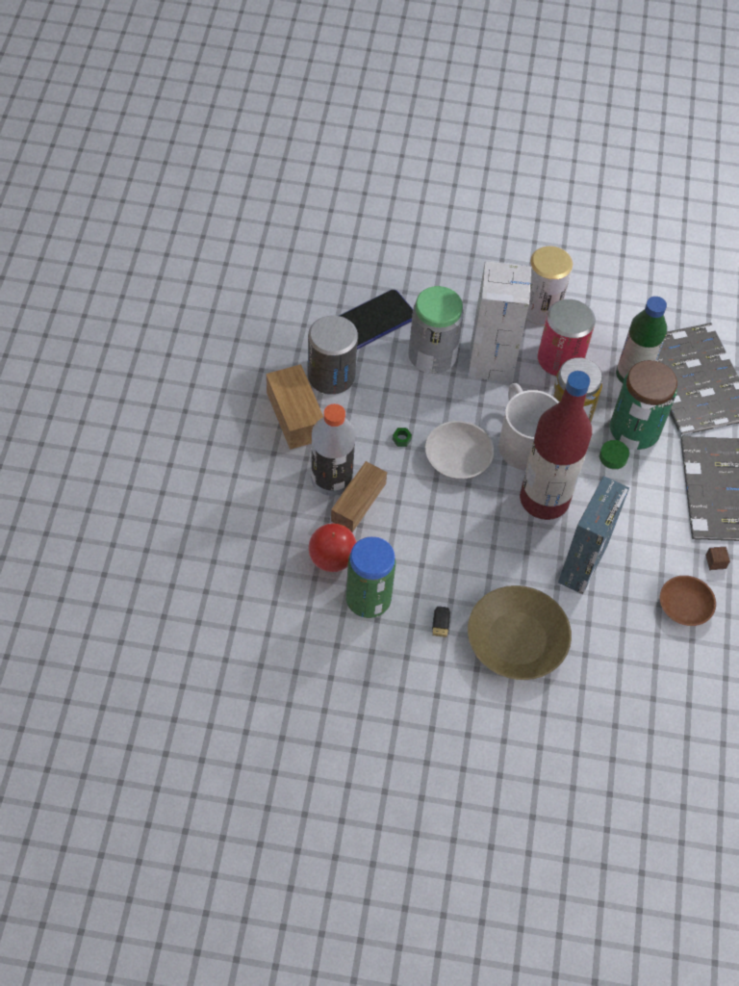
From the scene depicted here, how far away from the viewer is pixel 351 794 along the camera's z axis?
1923 mm

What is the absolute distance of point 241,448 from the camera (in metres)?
2.195

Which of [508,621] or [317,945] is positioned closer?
[317,945]

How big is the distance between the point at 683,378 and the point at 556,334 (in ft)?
0.759

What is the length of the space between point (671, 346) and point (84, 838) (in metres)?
1.168

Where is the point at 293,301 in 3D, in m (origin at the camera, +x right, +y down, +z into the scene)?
(-0.123, -0.306, 2.343)

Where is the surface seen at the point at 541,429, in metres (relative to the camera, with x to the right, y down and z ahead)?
(0.236, -0.086, 2.004)

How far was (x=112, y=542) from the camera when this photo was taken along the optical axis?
6.895 ft

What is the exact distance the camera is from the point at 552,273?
2239 mm

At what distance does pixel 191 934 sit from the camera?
5.972 feet

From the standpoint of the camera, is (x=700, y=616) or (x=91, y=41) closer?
(x=700, y=616)

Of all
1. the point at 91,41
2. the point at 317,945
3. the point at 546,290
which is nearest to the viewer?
the point at 317,945

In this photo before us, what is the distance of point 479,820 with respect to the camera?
1913mm

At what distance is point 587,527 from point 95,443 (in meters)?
0.748

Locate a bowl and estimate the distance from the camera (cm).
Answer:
(459,450), 220.6 cm

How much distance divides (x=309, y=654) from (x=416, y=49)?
1.219 metres

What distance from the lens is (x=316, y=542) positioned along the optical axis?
6.736 feet

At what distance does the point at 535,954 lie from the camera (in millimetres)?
1826
